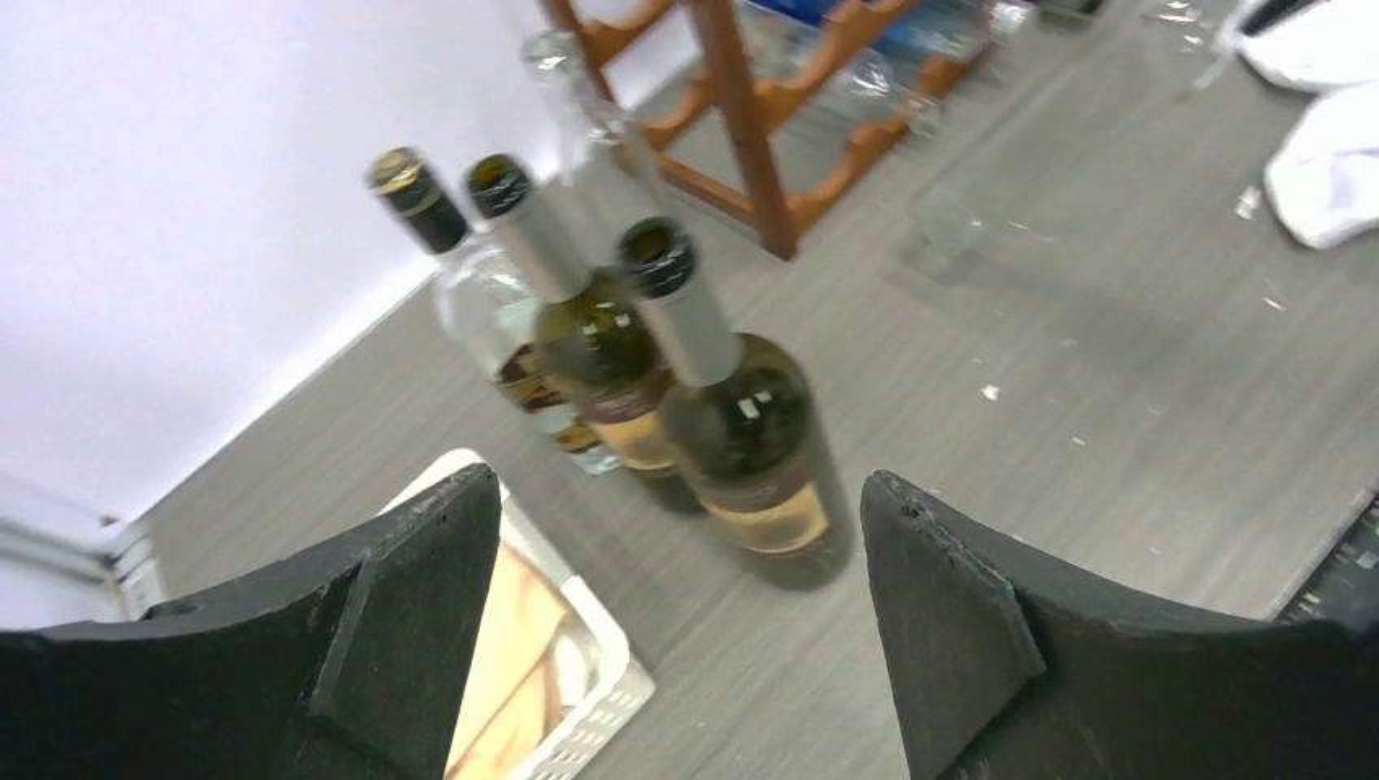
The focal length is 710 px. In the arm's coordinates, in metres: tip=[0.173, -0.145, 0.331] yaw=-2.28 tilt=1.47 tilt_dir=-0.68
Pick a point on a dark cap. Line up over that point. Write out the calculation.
Dark cap: pixel (500, 186)
Spot straight below the gripper: (853, 723)
Gap right in the picture ~ -0.086 m
Gap up in the picture ~ 0.159 m
Picture right, in the arm's axes = (cos(yaw), sin(yaw)) = (cos(-2.28), sin(-2.28)) = (-0.651, -0.759)
Picture up, in the arm's axes = (-sin(yaw), cos(yaw)) = (0.759, -0.651)
Move = gap right * picture right + gap up * picture up = -0.086 * (-0.651, -0.759) + 0.159 * (0.759, -0.651) = (0.177, -0.038) m
New position = tip + move = (0.173, -0.145) + (0.177, -0.038) = (0.350, -0.183) m
Distance to move = sqrt(0.177**2 + (-0.038)**2) = 0.181 m
Lined up before moving (within 0.02 m)? 0.181 >= 0.02, so no
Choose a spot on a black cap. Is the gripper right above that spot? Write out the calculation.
Black cap: pixel (399, 179)
Spot straight below the gripper: (853, 723)
Gap right in the picture ~ -0.155 m
Gap up in the picture ~ 0.202 m
Picture right, in the arm's axes = (cos(yaw), sin(yaw)) = (cos(-2.28), sin(-2.28)) = (-0.651, -0.759)
Picture up, in the arm's axes = (-sin(yaw), cos(yaw)) = (0.759, -0.651)
Move = gap right * picture right + gap up * picture up = -0.155 * (-0.651, -0.759) + 0.202 * (0.759, -0.651) = (0.254, -0.014) m
New position = tip + move = (0.173, -0.145) + (0.254, -0.014) = (0.427, -0.159) m
Distance to move = sqrt(0.254**2 + (-0.014)**2) = 0.254 m
Lined up (within 0.02 m)? 0.254 >= 0.02, so no
